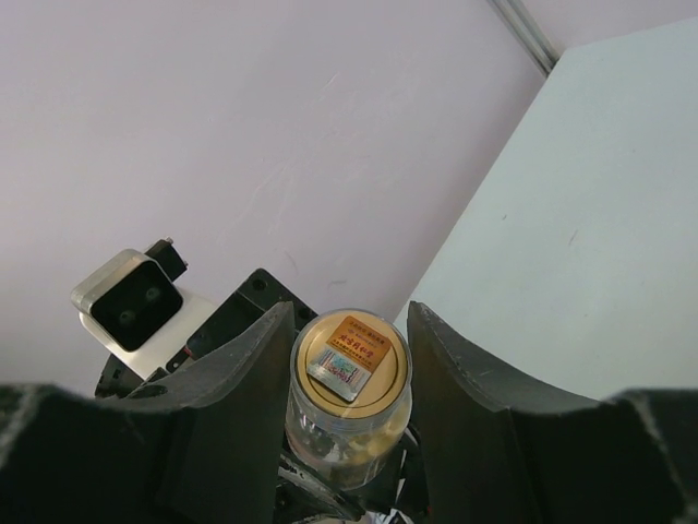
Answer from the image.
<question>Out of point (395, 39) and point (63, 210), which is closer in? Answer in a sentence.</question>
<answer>Out of point (395, 39) and point (63, 210), closest to the camera is point (63, 210).</answer>
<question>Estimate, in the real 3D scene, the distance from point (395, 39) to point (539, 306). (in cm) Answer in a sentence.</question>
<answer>A straight line from point (395, 39) to point (539, 306) would be 49.8 cm long.</answer>
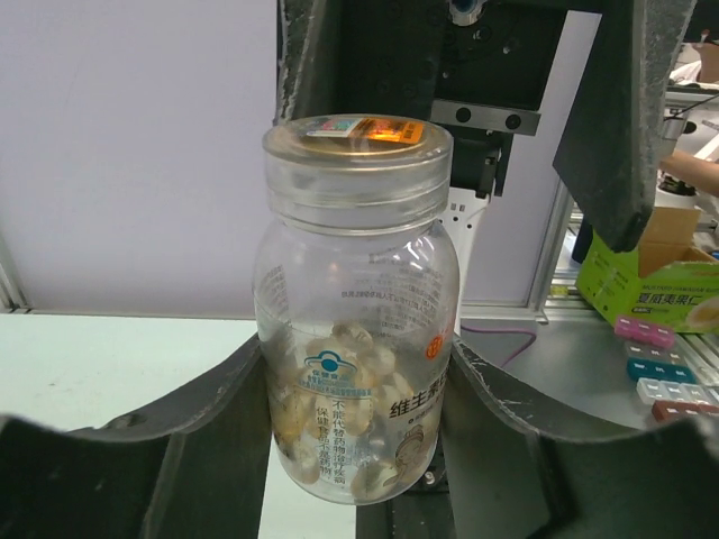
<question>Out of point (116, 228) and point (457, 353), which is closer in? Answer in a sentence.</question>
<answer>Out of point (116, 228) and point (457, 353), closest to the camera is point (457, 353).</answer>
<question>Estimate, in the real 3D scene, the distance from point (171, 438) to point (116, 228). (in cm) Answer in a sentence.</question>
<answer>A straight line from point (171, 438) to point (116, 228) would be 85.5 cm long.</answer>
